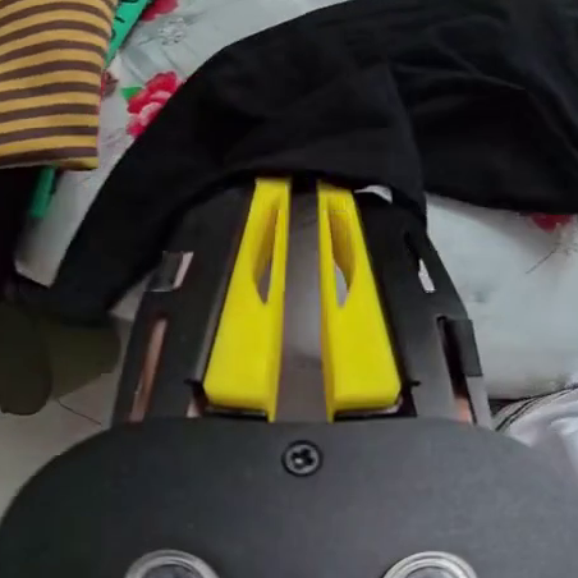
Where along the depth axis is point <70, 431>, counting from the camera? 125.5 centimeters.
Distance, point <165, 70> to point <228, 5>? 10.2 centimeters.
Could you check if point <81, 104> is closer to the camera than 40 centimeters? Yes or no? Yes.
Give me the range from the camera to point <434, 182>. 28.8 centimeters.
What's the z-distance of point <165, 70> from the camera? 30.4 centimeters.
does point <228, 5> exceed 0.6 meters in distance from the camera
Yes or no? No.
